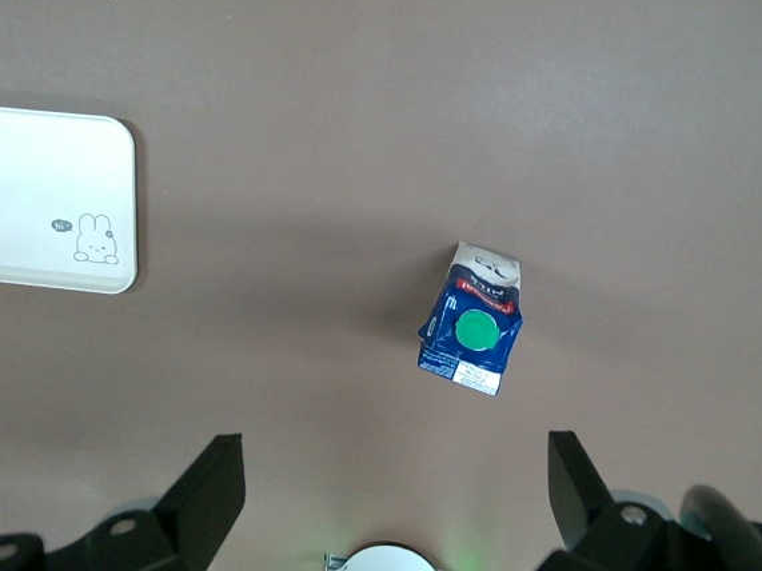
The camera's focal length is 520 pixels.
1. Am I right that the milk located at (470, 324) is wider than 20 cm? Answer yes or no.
No
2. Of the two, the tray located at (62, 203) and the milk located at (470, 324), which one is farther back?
The tray
